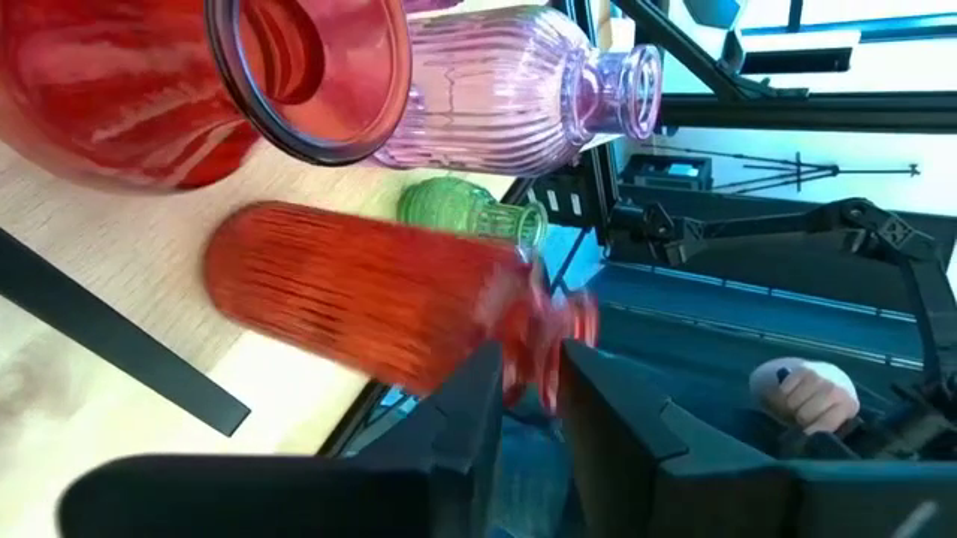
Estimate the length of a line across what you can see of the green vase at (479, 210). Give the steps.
Actual size ~ 14.0 cm
Endpoints: (402, 195), (546, 223)
Apparent size = sqrt((546 - 402)**2 + (223 - 195)**2) = 147 px
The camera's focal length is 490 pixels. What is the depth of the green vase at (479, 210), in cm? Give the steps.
Distance = focal length * actual size / apparent size = 490 * 14.0 / 147 = 46.7 cm
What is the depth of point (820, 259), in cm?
279.5
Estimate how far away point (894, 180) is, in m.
3.08
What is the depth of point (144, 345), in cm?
13.6
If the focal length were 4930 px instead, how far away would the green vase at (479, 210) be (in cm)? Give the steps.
Distance = focal length * actual size / apparent size = 4930 * 14.0 / 147 = 469.5 cm
